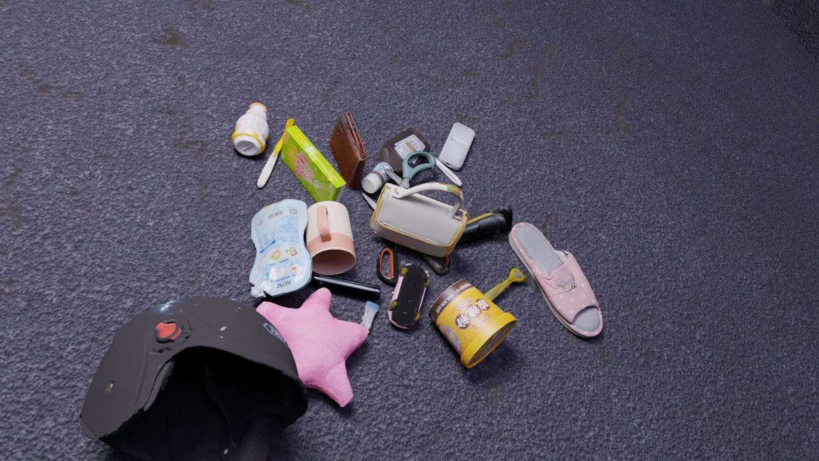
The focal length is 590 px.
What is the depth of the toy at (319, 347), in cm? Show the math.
Edge pixels: (275, 303), (340, 406)
True size ≈ 19.0 cm
Size in pixels = √((340 - 275)² + (406 - 303)²) = 122 px
Distance from the camera = focal length · true size / size in pixels = 590 · 19.0 / 122 = 91.9 cm
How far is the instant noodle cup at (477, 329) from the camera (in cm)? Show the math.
Edge pixels: (439, 295), (494, 349)
True size ≈ 13.4 cm
Size in pixels = √((494 - 439)² + (349 - 295)²) = 77 px
Distance from the camera = focal length · true size / size in pixels = 590 · 13.4 / 77 = 102.7 cm
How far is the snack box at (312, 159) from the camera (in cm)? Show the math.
Edge pixels: (284, 138), (339, 200)
True size ≈ 15.6 cm
Size in pixels = √((339 - 284)² + (200 - 138)²) = 83 px
Distance from the camera = focal length · true size / size in pixels = 590 · 15.6 / 83 = 110.9 cm
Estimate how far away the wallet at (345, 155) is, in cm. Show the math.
Edge pixels: (336, 122), (360, 186)
True size ≈ 13.2 cm
Size in pixels = √((360 - 336)² + (186 - 122)²) = 68 px
Distance from the camera = focal length · true size / size in pixels = 590 · 13.2 / 68 = 114.5 cm
